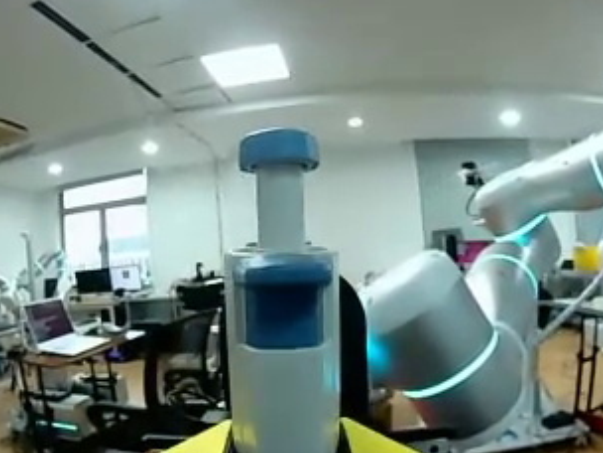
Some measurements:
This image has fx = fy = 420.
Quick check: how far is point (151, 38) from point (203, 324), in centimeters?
I get 196.5 cm.

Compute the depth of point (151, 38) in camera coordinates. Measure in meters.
Somewhere near 2.491 m.

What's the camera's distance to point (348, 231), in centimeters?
The depth is 532.7 cm.

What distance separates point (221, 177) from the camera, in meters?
About 5.437 m from the camera.

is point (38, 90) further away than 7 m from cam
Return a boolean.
False

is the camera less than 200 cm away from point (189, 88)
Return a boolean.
False

